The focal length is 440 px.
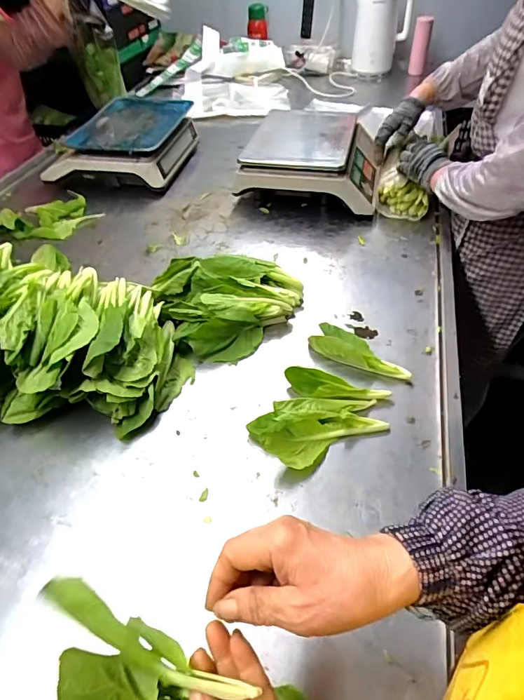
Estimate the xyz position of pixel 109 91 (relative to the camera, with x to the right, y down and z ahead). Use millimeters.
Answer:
(-479, -812, 1380)

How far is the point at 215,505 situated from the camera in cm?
50.8

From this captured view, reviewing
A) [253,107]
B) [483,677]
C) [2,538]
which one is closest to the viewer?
[483,677]

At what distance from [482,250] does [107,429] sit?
2.346 feet

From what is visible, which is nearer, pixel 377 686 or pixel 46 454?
pixel 377 686

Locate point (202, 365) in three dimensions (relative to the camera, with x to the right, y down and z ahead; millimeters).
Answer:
(-89, 24, 662)

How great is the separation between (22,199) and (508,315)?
1154 millimetres

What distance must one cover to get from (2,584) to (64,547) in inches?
2.58

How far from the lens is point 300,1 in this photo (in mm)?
2125

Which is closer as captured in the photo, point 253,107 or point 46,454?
point 46,454

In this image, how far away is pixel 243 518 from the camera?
498mm

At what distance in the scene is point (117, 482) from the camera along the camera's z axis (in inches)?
20.97

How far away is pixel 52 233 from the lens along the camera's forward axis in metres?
0.966

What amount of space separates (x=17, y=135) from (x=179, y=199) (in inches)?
28.50

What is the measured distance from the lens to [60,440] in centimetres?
58.2

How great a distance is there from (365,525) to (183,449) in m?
0.236

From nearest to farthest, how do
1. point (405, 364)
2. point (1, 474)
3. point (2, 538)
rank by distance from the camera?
point (2, 538), point (1, 474), point (405, 364)

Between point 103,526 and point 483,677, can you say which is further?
point 103,526

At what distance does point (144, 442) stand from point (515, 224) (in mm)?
695

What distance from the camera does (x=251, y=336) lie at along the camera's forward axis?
690mm

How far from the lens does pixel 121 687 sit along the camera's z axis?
291mm

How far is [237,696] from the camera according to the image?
28.9cm

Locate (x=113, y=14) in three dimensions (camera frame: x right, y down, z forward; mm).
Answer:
(-607, -1372, 1796)
